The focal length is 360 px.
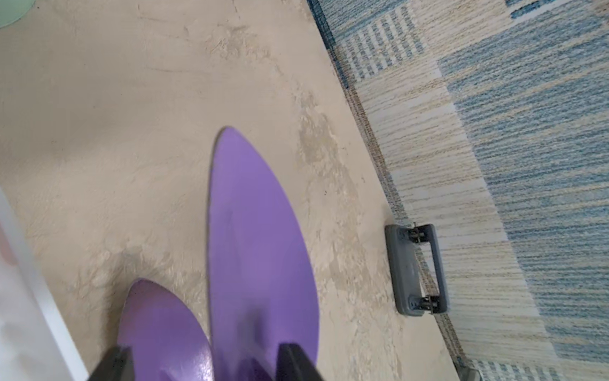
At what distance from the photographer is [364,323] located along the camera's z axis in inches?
16.86

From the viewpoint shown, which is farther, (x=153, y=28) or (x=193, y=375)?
(x=153, y=28)

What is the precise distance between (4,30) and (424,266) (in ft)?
1.696

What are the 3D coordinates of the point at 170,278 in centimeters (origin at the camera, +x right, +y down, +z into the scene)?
(-9.3, 5.8, 24.0)

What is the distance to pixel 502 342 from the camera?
0.627m

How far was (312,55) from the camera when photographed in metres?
0.478

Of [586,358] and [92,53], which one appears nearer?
[92,53]

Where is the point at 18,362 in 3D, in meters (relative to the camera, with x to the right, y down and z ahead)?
(-0.137, 0.080, 0.152)

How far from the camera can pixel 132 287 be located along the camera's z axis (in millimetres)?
214

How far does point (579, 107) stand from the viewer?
0.490 meters

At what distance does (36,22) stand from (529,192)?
573 millimetres

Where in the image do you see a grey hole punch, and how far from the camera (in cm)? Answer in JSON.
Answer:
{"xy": [417, 270], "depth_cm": 52.7}

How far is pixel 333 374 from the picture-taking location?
0.364m

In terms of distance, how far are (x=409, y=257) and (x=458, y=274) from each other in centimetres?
13.4

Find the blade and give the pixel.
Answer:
(259, 246)

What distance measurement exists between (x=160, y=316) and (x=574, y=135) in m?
0.497

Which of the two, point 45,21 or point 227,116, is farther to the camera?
point 227,116

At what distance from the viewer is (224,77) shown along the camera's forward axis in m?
0.333

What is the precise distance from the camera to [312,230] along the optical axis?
1.283 feet
